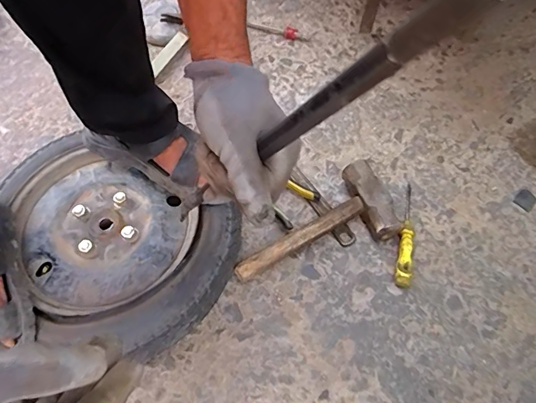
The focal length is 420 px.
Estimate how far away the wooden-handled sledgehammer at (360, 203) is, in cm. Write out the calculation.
Edges: (234, 268), (393, 205)
Actual size across the view ~ 29.4 cm
Size in pixels = sqrt((393 - 234)**2 + (268 - 205)**2) = 171 px
Distance from the camera = focal length * actual size / size in pixels = 420 * 29.4 / 171 = 72.2 cm
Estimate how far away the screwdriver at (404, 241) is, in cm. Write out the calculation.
Edges: (410, 185), (398, 286)
Actual size across the view ~ 17.6 cm
Size in pixels = sqrt((410 - 398)**2 + (286 - 185)**2) = 102 px
Distance from the camera = focal length * actual size / size in pixels = 420 * 17.6 / 102 = 72.5 cm
